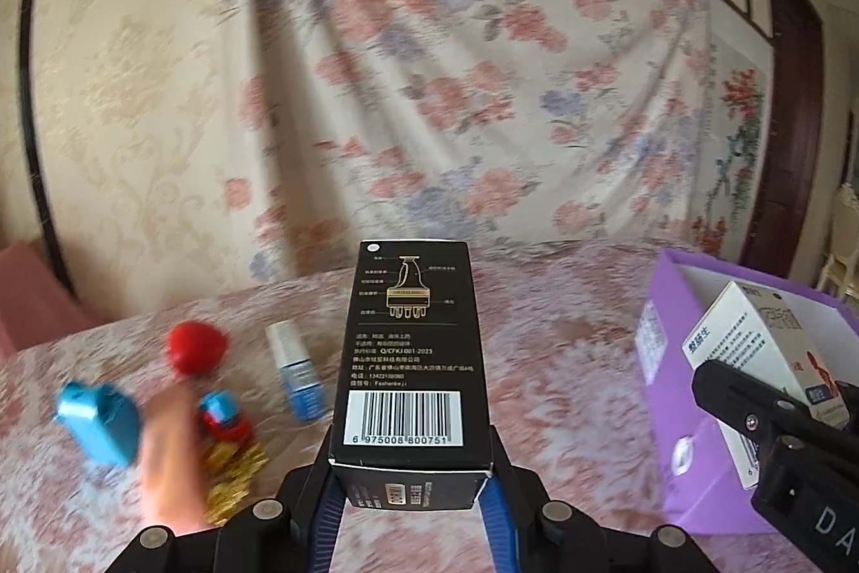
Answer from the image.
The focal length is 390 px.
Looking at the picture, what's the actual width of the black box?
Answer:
About 37 mm.
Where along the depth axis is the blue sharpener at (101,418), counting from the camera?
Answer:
About 235 mm.
